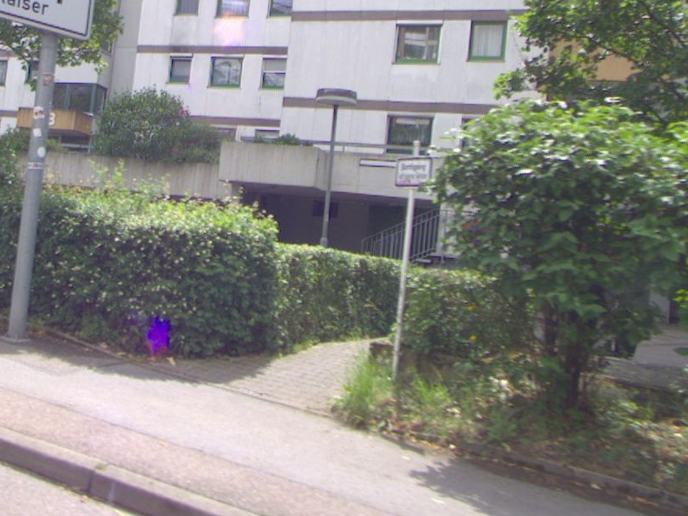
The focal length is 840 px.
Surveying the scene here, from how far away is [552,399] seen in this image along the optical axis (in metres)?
6.27

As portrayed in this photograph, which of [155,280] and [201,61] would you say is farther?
[201,61]

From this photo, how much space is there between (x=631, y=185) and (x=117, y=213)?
421 centimetres

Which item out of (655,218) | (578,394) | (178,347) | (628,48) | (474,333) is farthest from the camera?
(628,48)

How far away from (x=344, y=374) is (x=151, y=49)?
2838 centimetres

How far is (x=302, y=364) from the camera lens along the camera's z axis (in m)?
7.90

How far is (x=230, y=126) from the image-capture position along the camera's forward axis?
3255 cm

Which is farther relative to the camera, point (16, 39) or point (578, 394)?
point (16, 39)

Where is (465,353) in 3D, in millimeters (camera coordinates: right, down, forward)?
(908, 710, 6983)

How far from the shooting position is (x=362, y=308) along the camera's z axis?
10787 millimetres

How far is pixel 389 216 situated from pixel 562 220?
20400 millimetres

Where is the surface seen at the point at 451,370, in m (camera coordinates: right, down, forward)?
(0.80, 0.84, 6.97)

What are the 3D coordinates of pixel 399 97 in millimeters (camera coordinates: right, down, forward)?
(1609, -4772, 26548)

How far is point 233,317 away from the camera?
307 inches

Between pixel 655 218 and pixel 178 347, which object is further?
pixel 178 347

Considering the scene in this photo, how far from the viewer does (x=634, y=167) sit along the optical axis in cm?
564

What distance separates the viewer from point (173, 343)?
7.52 m

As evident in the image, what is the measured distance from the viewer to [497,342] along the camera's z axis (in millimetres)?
7979

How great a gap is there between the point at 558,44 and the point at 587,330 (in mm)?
5151

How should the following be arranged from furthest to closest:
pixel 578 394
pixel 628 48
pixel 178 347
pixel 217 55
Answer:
pixel 217 55
pixel 628 48
pixel 178 347
pixel 578 394

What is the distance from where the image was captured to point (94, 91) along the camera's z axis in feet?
112

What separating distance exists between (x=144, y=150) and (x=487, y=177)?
65.5ft

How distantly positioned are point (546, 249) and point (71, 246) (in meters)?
4.03
